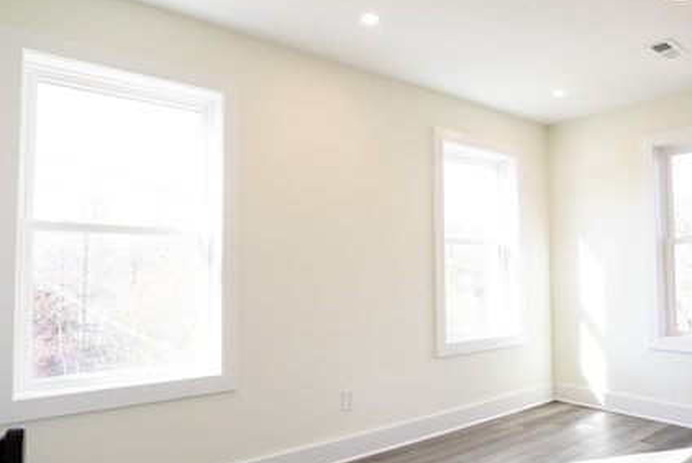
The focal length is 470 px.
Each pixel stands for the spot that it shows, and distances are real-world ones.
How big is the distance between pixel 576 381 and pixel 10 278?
13.9 ft

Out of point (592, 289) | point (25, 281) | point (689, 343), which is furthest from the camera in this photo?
point (592, 289)

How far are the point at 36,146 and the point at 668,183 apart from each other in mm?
4350

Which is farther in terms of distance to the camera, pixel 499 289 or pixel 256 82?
pixel 499 289

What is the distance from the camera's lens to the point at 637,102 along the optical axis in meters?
3.80

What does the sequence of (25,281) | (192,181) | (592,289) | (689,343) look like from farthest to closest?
(592,289) > (689,343) > (192,181) > (25,281)

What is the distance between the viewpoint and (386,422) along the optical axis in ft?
10.5

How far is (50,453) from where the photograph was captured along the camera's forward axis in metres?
2.18

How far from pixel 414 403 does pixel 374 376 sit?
42cm

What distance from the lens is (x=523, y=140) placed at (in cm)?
429

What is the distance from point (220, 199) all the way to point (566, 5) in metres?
2.15

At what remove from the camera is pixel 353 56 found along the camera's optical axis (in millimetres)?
3132

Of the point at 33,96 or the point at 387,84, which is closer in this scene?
the point at 33,96

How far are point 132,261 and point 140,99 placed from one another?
87 cm

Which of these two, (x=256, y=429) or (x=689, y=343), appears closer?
(x=256, y=429)

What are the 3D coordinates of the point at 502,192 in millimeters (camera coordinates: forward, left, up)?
(4239, -1460, 353)

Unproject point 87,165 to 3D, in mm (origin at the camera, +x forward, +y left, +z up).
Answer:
(2504, 1269, 324)

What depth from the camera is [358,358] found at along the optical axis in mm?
3116

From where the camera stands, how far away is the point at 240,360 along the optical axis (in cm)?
267

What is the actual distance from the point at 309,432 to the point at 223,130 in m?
1.85

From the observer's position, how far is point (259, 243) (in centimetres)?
280

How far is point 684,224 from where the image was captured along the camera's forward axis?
359 centimetres

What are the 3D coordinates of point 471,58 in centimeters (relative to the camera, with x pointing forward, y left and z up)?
(312, -85, 115)
